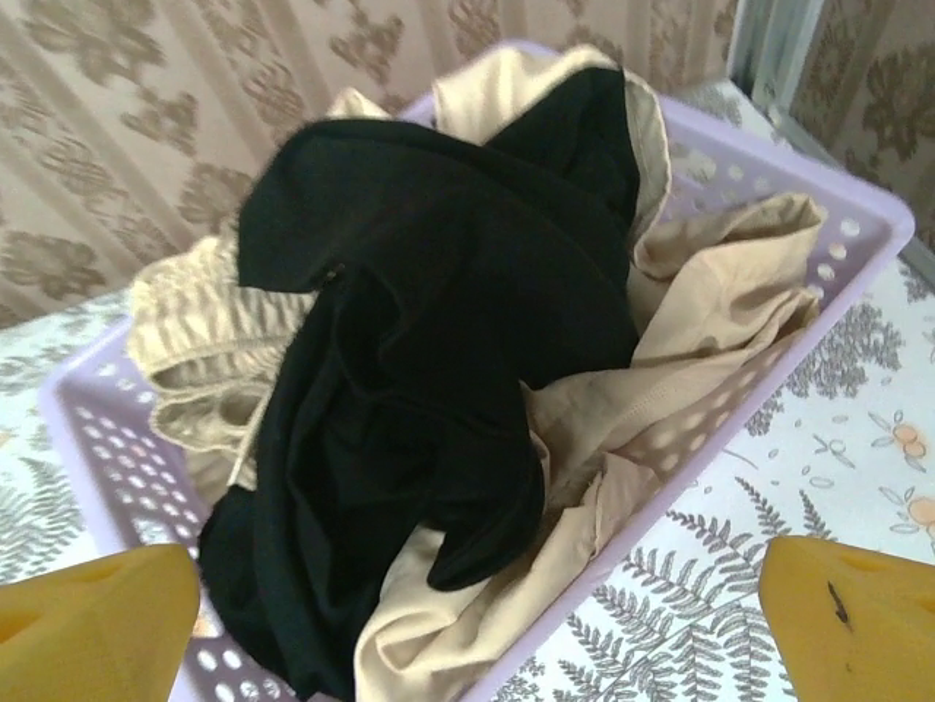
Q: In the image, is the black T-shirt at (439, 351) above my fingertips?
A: Yes.
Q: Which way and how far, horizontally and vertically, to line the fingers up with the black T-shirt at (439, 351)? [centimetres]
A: 1.0 centimetres left, then 0.1 centimetres up.
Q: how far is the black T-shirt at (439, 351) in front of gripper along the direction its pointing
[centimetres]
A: Around 8.1 centimetres.
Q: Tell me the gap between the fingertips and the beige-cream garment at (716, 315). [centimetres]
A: Around 17.1 centimetres.
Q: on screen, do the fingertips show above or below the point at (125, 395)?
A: Below.
